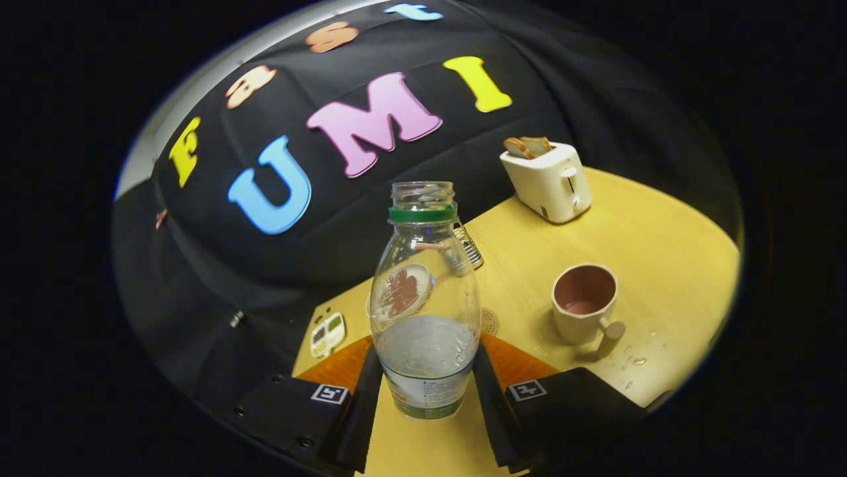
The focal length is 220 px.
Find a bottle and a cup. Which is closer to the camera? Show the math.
Bottle: at (425, 313), depth ≈ 9.1 cm
Cup: at (583, 295), depth ≈ 22.2 cm
Comparison: 9.1 < 22.2
Closer: bottle
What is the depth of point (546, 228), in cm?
45.1
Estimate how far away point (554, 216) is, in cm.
40.2
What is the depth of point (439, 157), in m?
0.623
